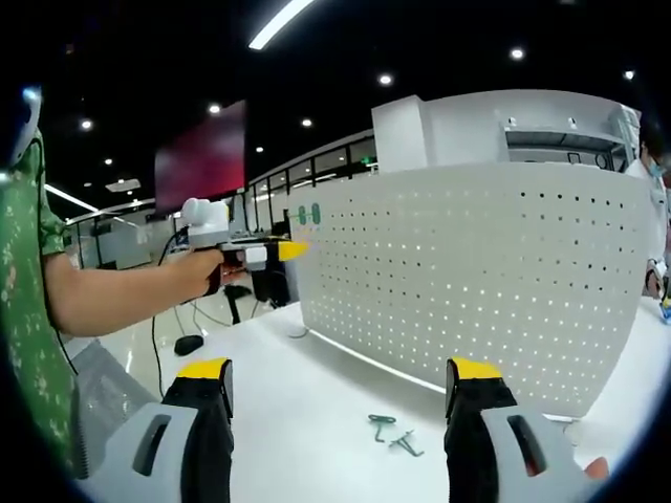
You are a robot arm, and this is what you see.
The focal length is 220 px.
- how far away is pixel column 526, row 250 from the camera in this shot
I need it in cm. Return JSON.
- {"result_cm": 19.7}
- ok so pixel column 444, row 240 and pixel column 474, row 381, which one is further away from the camera in this shot
Return JSON.
- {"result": "pixel column 444, row 240"}
- What's the range from the camera to pixel column 299, row 232 (cm)? Return JSON.
- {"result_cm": 52.8}
- Pixel column 526, row 250 to pixel column 444, row 240, how far (cm)? Return JSON.
- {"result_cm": 11.9}
- How far does pixel column 168, row 314 lie from the point of view of this shot (cm)? Return JSON.
- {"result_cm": 255.3}
- How long would a straight line from pixel column 168, row 314 to pixel column 299, row 232 be (cm)? Return JSON.
- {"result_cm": 335.3}
